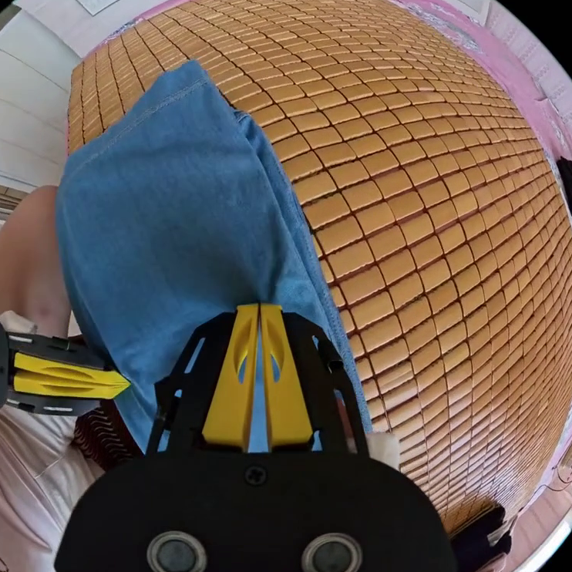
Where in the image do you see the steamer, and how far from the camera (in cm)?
I don't see the steamer anywhere in the frame.

how far away is pixel (409, 307) from pixel (284, 192)
(Unit: cm)
Approx. 15.0 cm.

Camera-wise, pixel (341, 285) or pixel (249, 256), which is closer?
Pixel (249, 256).

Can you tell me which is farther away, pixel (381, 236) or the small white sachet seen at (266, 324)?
I don't see a small white sachet.

